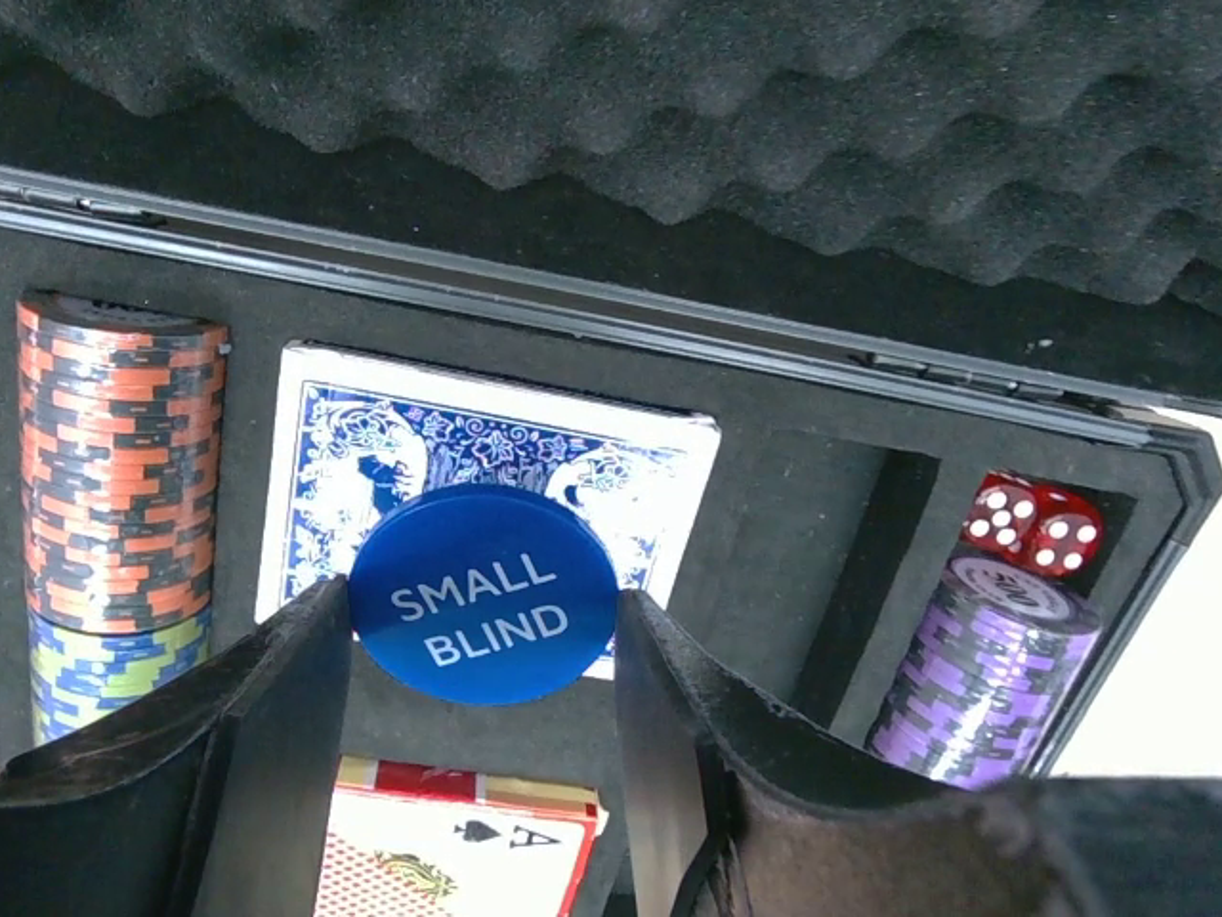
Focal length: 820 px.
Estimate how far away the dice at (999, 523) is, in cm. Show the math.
Physical span: about 1.9 cm
Endpoints: (987, 551), (1019, 479)
Span in pixels = sqrt((1019 - 987)^2 + (551 - 479)^2) = 79 px
Depth = focal length * physical span / span in pixels = 820 * 1.9 / 79 = 19.7 cm
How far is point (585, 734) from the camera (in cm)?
20.5
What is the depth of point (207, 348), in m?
0.160
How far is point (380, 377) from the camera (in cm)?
16.1
